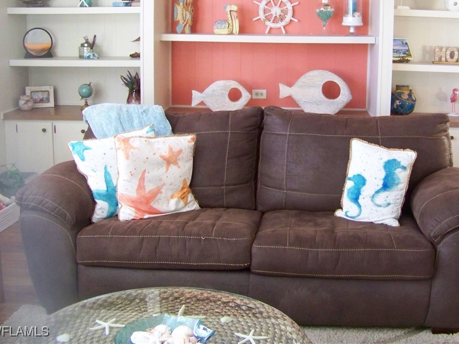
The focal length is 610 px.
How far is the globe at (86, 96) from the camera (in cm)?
488.0
